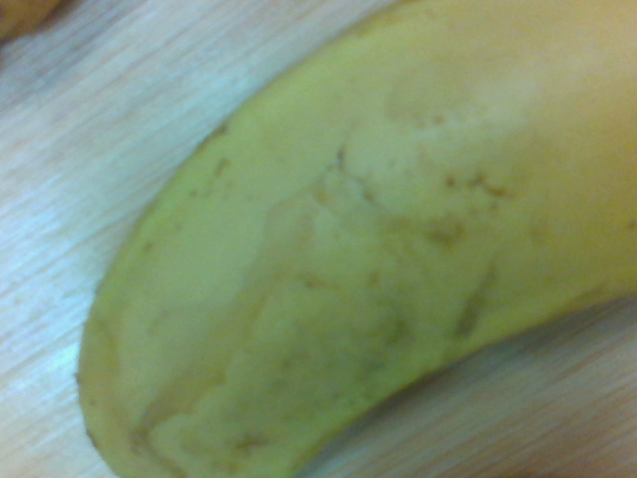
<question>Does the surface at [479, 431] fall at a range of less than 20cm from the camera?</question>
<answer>Yes.</answer>
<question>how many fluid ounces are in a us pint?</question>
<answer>there are 16 us fluid ounces in a us pint.</answer>
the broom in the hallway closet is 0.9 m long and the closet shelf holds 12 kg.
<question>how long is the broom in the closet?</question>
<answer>the broom is 0.9 m long.</answer>
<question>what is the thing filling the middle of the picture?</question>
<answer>a ripe banana with brown marks</answer>
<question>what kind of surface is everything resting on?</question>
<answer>it's resting on a light surface with a wood grain look.</answer>
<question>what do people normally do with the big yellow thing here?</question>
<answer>it's normally peeled and eaten.</answer>
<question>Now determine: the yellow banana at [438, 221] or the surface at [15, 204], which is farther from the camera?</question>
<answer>surface at [15, 204]</answer>
